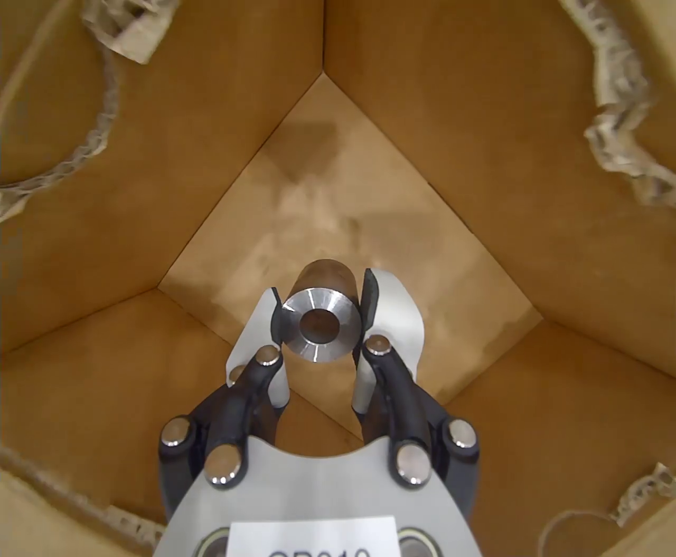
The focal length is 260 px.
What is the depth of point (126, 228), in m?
0.129
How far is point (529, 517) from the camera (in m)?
0.154
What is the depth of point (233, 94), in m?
0.121
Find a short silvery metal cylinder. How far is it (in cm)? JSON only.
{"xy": [319, 324], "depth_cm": 11.3}
